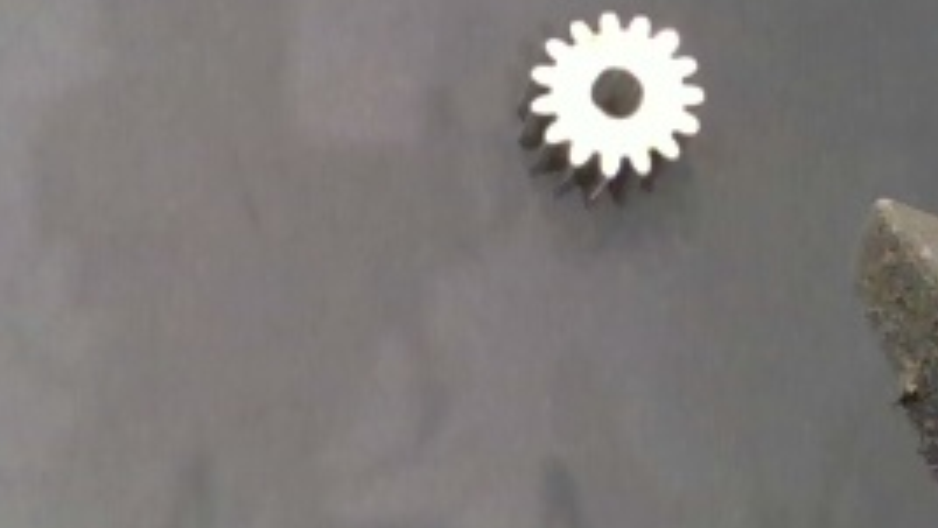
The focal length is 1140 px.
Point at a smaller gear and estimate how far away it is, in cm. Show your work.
Position in the image: (614, 103)
Endpoints: (571, 188), (653, 25)
Span in pixels = √((653 − 571)² + (188 − 25)²) = 182 px
True span ≈ 5.4 cm
Depth = focal length × true span ÷ span in pixels = 1140 × 5.4 ÷ 182 = 33.8 cm
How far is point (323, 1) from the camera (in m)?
0.375
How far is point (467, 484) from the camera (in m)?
0.344
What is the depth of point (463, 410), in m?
0.349
